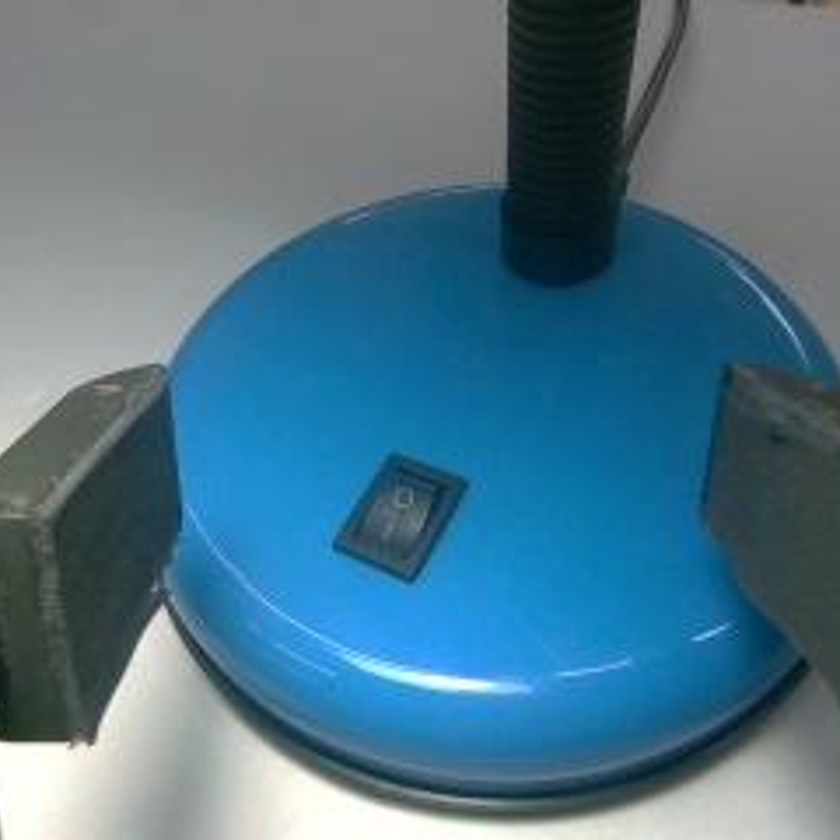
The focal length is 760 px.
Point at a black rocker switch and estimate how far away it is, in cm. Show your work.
Pixel: (400, 516)
Endpoints: (364, 494), (438, 534)
Size in pixels = √((438 - 364)² + (534 - 494)²) = 84 px
True size ≈ 1.4 cm
Depth = focal length · true size / size in pixels = 760 · 1.4 / 84 = 12.7 cm
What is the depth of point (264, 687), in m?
0.12
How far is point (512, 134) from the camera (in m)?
0.14
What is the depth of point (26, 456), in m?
0.08
